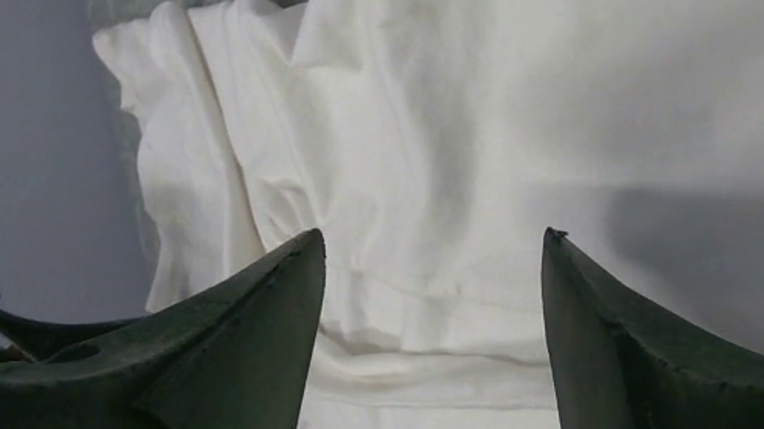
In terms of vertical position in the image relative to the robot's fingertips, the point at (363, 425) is further down.
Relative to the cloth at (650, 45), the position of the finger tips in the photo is lower.
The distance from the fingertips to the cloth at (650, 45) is 7.0 centimeters.
